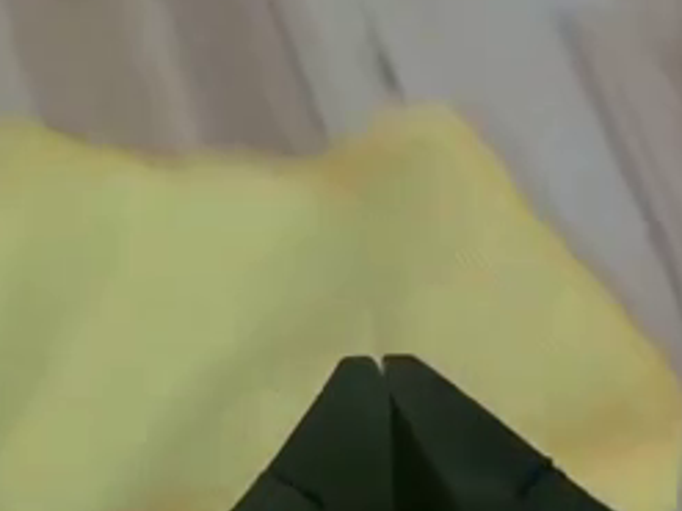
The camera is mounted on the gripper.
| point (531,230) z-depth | 25 centimetres |
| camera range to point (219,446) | 25 centimetres |
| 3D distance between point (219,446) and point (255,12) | 13 centimetres |
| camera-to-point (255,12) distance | 27 centimetres |
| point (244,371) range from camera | 25 centimetres |
